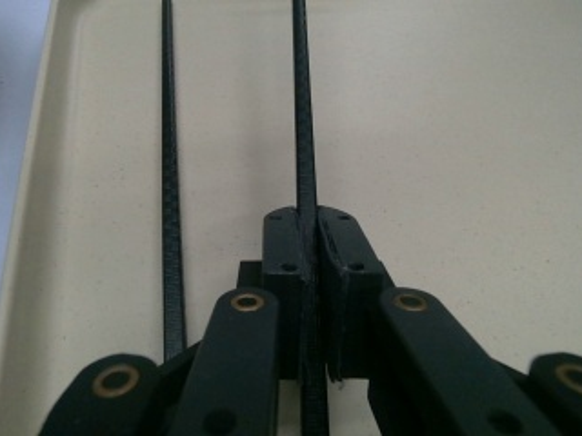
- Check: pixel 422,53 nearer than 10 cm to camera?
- no
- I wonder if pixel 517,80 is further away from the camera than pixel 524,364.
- yes
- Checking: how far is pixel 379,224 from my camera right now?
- approx. 13 cm
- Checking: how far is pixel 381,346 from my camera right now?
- approx. 7 cm
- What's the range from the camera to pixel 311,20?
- approx. 19 cm
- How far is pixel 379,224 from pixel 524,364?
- approx. 5 cm
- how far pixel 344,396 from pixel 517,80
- approx. 17 cm
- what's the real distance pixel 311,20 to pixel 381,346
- approx. 17 cm
